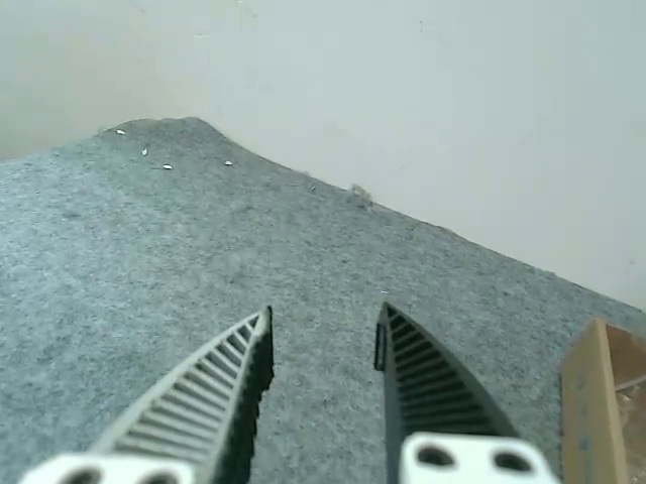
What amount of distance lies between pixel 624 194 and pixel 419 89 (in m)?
0.207

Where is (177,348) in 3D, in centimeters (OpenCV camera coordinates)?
(-8.3, 5.9, 26.3)

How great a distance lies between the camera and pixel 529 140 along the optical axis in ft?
1.380

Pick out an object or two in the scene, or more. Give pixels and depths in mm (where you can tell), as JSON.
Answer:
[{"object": "box", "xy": [606, 402]}, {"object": "pale wall", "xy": [404, 91], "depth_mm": 456}]

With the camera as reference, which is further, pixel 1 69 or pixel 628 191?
pixel 1 69

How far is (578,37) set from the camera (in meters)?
0.364

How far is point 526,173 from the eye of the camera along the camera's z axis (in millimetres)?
436

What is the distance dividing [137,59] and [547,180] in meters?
0.488

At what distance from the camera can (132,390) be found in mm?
239

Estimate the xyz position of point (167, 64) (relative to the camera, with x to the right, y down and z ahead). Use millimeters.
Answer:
(-185, -218, 550)

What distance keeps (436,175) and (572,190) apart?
12.5 centimetres

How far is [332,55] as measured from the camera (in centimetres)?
47.3

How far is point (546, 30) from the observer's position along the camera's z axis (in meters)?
0.373

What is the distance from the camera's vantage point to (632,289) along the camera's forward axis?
443mm

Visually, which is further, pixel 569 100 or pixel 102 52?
pixel 102 52

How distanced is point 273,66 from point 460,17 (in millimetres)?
204

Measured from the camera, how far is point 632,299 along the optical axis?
448mm
